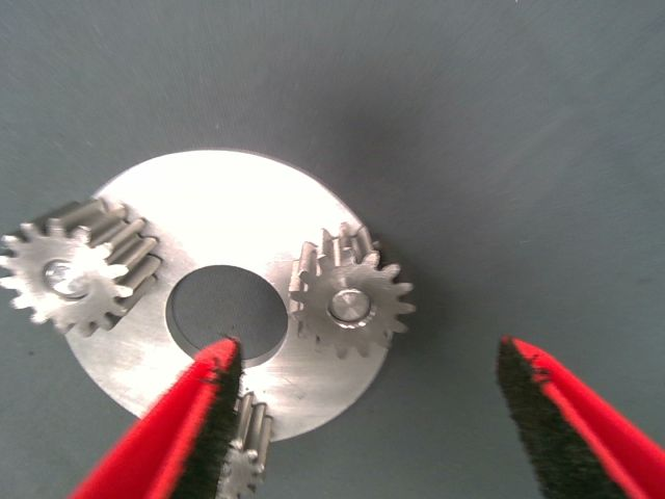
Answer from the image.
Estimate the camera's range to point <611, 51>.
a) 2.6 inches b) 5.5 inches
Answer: b
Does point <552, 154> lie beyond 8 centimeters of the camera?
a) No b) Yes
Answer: b
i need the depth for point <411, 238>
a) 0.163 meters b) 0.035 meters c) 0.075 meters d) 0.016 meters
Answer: a
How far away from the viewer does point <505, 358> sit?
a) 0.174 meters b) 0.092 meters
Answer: b
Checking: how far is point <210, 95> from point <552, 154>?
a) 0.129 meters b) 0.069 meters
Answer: a
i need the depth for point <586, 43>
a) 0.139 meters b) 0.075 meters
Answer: a
